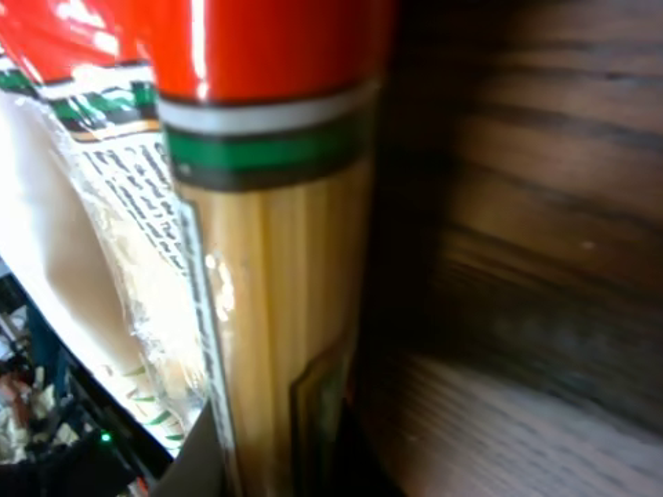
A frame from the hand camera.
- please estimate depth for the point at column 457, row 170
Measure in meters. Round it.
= 0.07
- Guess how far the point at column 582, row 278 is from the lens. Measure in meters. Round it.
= 0.07
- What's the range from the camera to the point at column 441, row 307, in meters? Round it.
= 0.09
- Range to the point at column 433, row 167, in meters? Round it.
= 0.07
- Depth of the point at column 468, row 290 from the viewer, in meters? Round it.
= 0.08
